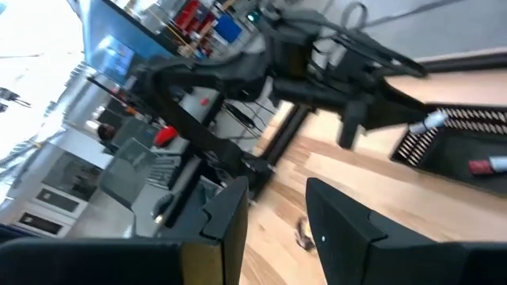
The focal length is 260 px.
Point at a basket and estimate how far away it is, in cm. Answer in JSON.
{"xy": [437, 151], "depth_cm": 40.7}
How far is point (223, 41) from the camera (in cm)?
475.9
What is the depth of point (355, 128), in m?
0.30
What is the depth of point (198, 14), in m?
4.49
